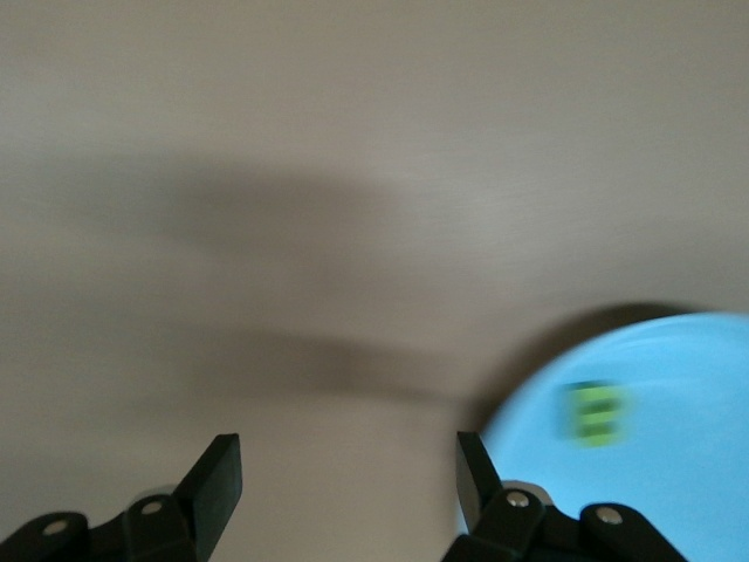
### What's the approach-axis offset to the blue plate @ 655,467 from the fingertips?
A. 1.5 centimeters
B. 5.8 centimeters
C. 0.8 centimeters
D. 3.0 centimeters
B.

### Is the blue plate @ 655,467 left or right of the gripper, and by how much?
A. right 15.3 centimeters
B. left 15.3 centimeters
A.

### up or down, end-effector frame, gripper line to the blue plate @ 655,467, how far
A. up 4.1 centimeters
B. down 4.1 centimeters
B.

